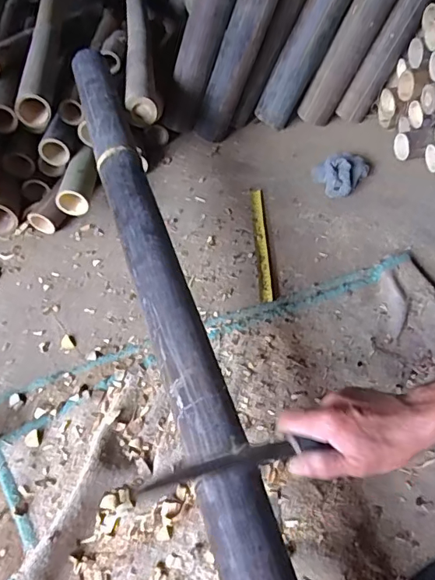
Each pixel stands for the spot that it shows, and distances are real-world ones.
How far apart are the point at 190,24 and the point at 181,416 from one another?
2.615 feet

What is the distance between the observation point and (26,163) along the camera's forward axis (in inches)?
37.10

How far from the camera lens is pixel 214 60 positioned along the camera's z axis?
0.988 m

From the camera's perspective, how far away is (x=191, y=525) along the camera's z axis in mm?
559

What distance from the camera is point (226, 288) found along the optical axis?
2.646 feet

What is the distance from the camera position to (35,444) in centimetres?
64.2

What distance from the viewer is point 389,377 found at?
0.665m

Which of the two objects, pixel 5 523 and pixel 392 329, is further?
pixel 392 329

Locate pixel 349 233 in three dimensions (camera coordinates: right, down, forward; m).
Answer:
(0.239, -0.101, 0.865)

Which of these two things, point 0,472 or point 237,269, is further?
point 237,269

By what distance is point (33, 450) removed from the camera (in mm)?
636

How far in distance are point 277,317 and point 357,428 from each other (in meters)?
0.311

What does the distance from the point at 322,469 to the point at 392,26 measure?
87.5 cm

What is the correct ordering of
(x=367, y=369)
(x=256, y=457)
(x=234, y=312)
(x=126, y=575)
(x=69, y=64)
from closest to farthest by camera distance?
1. (x=256, y=457)
2. (x=126, y=575)
3. (x=367, y=369)
4. (x=234, y=312)
5. (x=69, y=64)

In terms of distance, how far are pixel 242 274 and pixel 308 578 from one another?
1.509ft

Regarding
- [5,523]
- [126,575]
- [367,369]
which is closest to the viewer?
[126,575]

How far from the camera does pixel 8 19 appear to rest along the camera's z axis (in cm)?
140.5

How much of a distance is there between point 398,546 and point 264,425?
0.202m

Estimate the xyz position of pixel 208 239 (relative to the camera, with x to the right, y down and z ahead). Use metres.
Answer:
(-0.011, -0.091, 0.889)

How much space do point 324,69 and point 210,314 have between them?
60.5 centimetres

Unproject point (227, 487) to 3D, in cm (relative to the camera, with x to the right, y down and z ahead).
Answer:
(1.2, 18.2, 45.4)

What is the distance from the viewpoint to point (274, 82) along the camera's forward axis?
104.3 cm

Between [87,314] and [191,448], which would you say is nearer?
[191,448]
